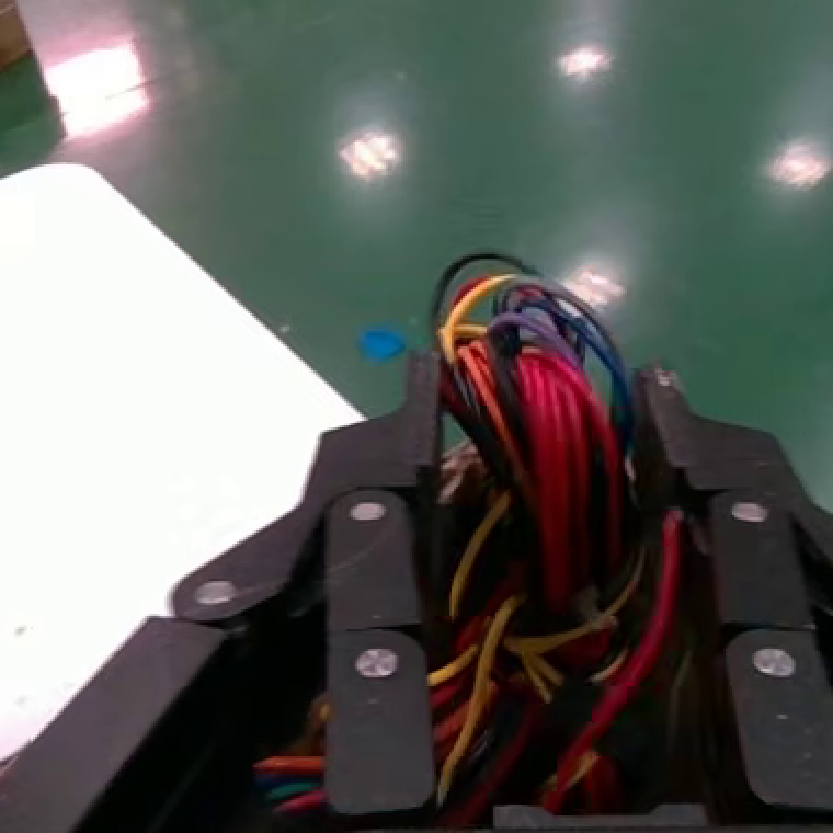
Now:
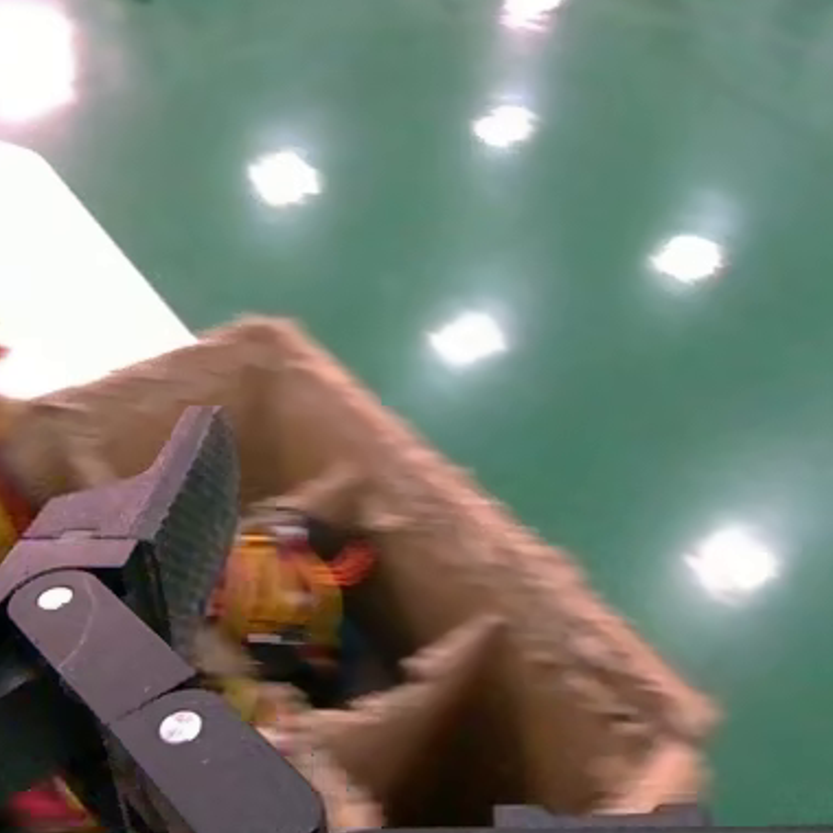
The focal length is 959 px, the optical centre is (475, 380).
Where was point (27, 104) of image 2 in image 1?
[99, 120]
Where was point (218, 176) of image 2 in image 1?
[303, 159]
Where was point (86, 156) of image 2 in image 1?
[163, 163]
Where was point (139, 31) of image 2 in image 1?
[202, 24]
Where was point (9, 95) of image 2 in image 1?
[82, 117]
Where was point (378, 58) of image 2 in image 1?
[457, 3]
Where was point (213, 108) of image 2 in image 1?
[293, 90]
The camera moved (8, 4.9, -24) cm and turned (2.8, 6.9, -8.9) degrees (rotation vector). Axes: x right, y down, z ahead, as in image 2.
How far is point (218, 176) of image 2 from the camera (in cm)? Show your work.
Match in image 1: (303, 159)
Lens distortion: small
Corrected for the turn = (303, 159) rotated by (-2.8, -6.9, 8.9) degrees = (217, 169)
Disparity in y = 169 - 176 = -7 px, too small to triangulate
Depth by eye ~ 225.7 cm
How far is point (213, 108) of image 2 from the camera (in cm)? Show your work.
Match in image 1: (293, 90)
Lens distortion: small
Corrected for the turn = (293, 90) rotated by (-2.8, -6.9, 8.9) degrees = (219, 99)
Disparity in y = 99 - 108 = -9 px, too small to triangulate
Depth by eye ~ 250.4 cm
